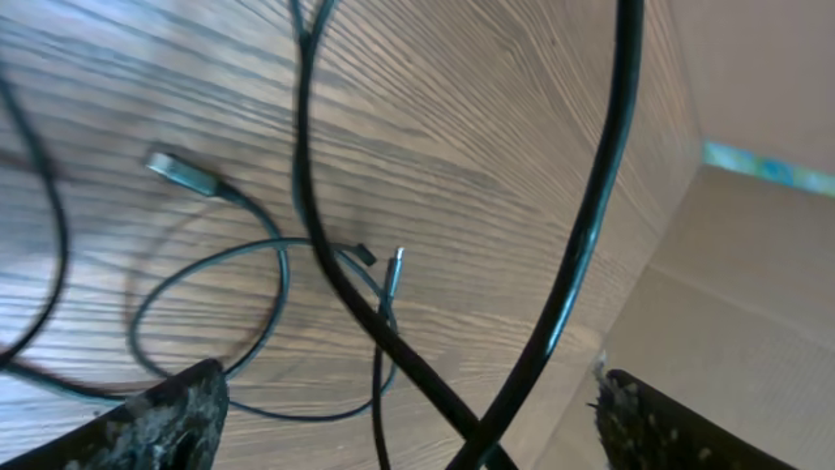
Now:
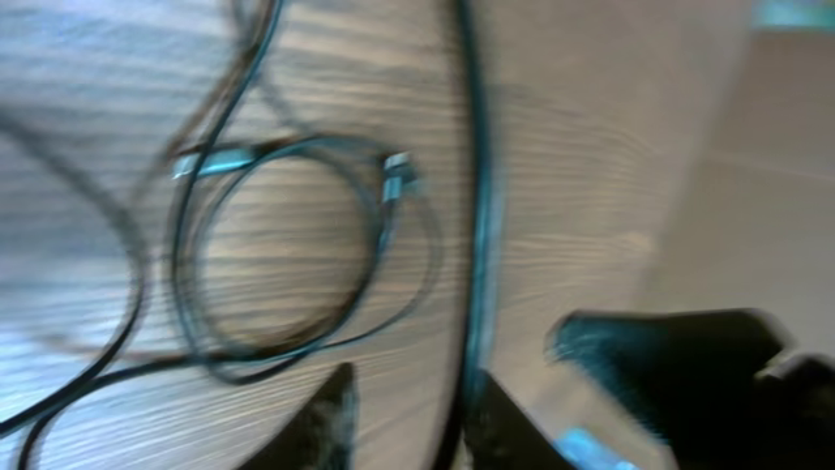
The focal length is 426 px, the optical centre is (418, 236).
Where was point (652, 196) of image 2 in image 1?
[600, 296]
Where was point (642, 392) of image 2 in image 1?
moved
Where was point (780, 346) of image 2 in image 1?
moved
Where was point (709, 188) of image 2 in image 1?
[653, 298]
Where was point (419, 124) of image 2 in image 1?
[386, 192]
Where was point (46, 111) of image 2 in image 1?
[54, 122]
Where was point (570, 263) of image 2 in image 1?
[514, 346]
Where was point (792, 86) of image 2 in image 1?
[730, 221]
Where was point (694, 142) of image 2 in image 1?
[644, 254]
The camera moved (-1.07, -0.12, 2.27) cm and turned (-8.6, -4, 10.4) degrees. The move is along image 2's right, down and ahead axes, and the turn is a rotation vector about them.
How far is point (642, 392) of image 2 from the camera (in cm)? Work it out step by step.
Same point in image 1: it moved, so can't triangulate
Depth by eye ~ 17.0 cm
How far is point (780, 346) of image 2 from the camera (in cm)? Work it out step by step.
Same point in image 1: it moved, so can't triangulate
Depth by eye ~ 15.5 cm
